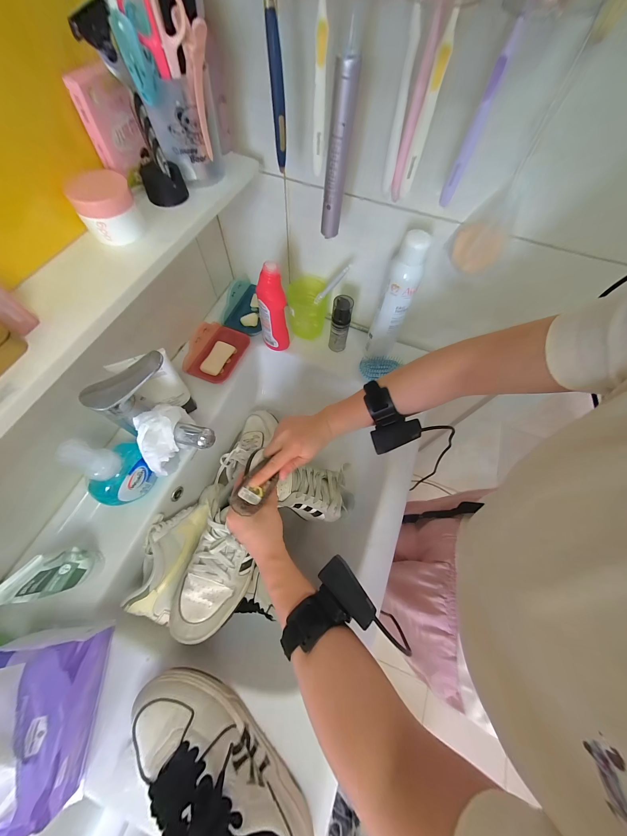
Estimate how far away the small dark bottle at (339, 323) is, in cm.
53.9
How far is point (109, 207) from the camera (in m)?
0.254
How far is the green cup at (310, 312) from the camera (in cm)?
56.1
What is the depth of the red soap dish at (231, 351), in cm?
53.4
